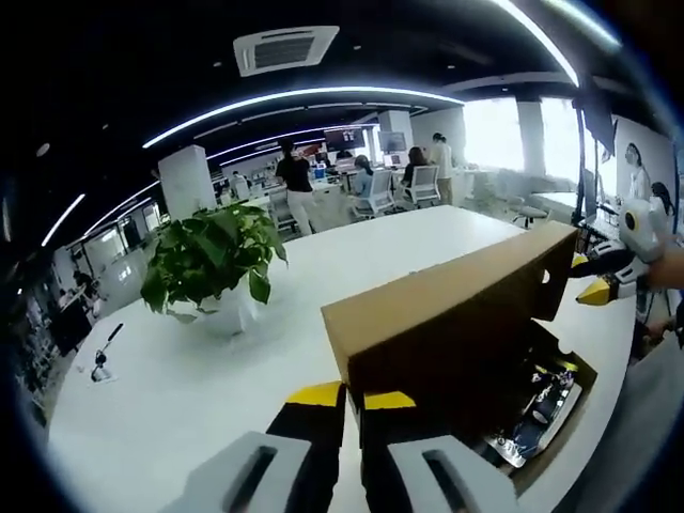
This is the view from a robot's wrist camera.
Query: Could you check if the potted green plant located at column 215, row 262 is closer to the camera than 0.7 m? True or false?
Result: True
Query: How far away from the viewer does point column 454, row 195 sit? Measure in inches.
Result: 141.1 in
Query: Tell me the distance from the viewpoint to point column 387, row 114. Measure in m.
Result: 4.621 m
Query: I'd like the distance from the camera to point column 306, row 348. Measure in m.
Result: 0.423 m
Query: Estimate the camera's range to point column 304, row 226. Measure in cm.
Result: 280.3 cm
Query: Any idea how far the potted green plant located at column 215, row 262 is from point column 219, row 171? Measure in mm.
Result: 6428 mm
